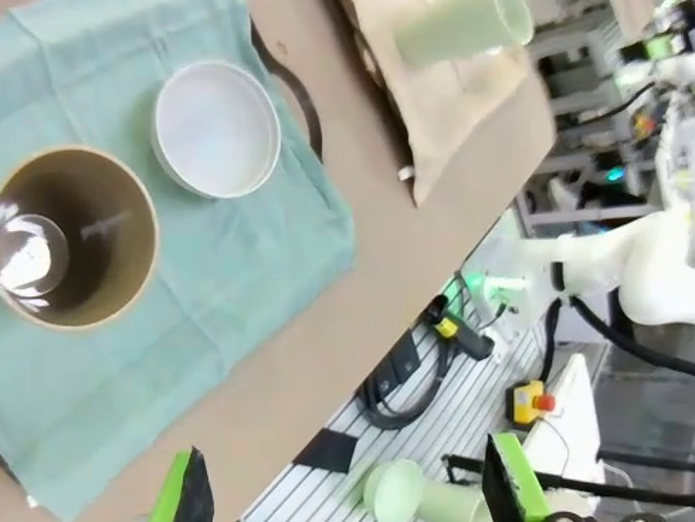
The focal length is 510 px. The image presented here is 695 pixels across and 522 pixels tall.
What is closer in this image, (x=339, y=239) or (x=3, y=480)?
(x=3, y=480)

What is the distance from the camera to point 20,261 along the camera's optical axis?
315mm

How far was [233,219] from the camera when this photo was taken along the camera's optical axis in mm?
454

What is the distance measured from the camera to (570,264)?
2.865ft

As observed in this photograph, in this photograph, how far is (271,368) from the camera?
1.592 feet

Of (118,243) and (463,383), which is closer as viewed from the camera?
(118,243)

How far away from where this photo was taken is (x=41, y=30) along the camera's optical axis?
0.33 metres

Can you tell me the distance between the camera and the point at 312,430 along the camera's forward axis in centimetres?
51.7

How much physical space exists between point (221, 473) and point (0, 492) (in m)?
0.20

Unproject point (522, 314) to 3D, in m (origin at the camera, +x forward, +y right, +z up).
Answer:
(0.993, 0.353, -0.104)

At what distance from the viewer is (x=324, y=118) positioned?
544 mm

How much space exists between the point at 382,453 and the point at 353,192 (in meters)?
0.45

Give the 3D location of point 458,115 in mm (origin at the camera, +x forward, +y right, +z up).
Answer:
(688, 156, 203)

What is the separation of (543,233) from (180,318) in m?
2.76

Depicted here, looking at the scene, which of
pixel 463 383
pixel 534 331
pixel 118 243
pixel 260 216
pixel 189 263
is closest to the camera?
pixel 118 243

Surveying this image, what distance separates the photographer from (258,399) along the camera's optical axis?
473 mm

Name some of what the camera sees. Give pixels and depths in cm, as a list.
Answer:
- tan cup (71, 237): 32.7 cm

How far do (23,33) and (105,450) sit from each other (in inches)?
13.24
